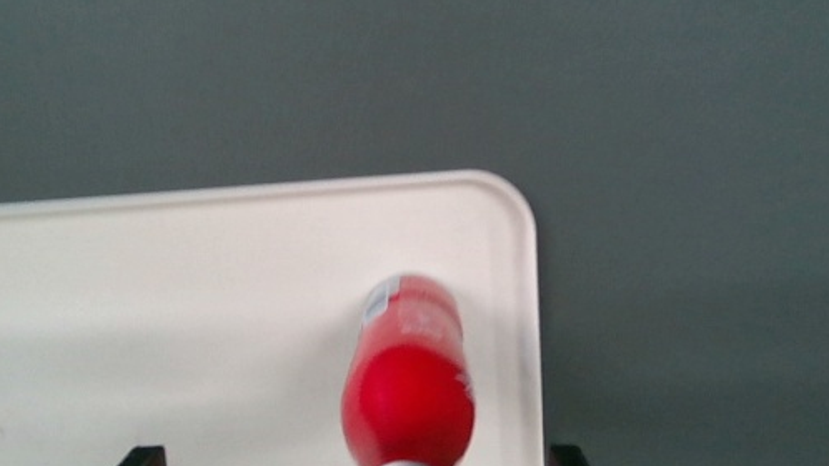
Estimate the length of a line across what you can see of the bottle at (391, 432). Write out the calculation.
Actual span ~ 4.2 cm
Edges: (345, 432), (470, 432)
Span in the image = 470 - 345 = 125 px
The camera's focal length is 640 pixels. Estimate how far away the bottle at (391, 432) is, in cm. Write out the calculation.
Distance from the camera = focal length * actual span / span in the image = 640 * 4.2 / 125 = 21.5 cm
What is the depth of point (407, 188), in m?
0.33
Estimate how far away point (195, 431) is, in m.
0.36
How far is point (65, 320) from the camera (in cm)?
34.8
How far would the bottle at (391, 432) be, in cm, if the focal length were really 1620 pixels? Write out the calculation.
Distance from the camera = focal length * actual span / span in the image = 1620 * 4.2 / 125 = 54.4 cm
